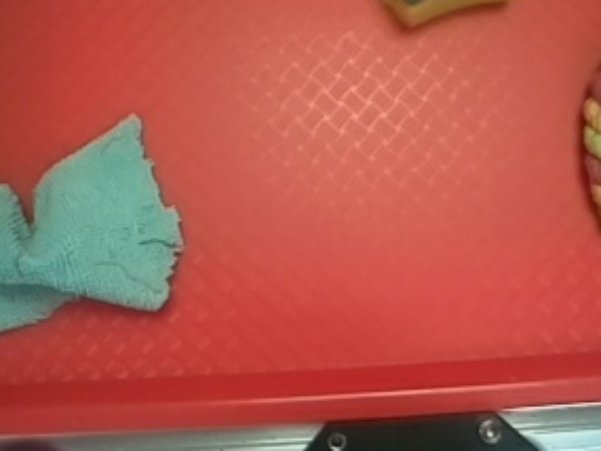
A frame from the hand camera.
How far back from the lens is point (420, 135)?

Roughly 0.305 m.

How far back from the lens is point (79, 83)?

Roughly 0.321 m.

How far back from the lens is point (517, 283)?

Roughly 0.297 m.

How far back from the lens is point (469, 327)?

Roughly 0.296 m.

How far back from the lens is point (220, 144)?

Roughly 0.313 m.

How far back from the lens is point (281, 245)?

Roughly 0.305 m.

